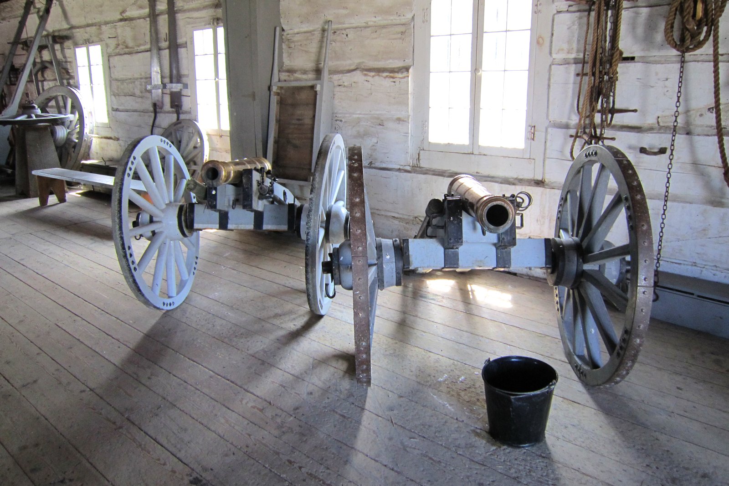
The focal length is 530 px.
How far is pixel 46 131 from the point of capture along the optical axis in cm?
628

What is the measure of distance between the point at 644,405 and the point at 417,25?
2.87 metres

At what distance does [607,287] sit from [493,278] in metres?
1.59

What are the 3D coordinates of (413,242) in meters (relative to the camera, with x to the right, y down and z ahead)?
(0.23, 0.00, 2.41)

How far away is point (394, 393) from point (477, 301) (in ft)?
3.84

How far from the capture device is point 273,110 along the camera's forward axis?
4680 mm

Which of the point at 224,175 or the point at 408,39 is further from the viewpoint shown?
the point at 408,39

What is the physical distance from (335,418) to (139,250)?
290cm

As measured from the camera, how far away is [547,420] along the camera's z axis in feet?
6.64

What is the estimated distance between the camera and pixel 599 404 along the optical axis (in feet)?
7.07

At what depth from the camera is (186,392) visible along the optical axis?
230 centimetres

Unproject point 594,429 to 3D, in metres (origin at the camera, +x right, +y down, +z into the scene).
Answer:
(0.87, 0.70, 2.00)

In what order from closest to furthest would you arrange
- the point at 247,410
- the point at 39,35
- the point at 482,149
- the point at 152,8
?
the point at 247,410, the point at 482,149, the point at 152,8, the point at 39,35

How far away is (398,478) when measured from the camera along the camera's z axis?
177 centimetres

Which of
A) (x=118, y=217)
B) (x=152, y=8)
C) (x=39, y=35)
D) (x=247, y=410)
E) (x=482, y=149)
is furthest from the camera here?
(x=39, y=35)

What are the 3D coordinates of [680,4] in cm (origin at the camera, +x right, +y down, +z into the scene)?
(161, -121, 269)

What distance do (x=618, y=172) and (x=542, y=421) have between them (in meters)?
0.94

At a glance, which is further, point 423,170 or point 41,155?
point 41,155

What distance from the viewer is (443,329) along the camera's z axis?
2865 millimetres

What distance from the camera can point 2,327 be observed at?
9.70 feet

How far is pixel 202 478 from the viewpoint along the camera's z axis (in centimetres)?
179

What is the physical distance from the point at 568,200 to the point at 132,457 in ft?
7.17

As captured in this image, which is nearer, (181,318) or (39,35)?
(181,318)
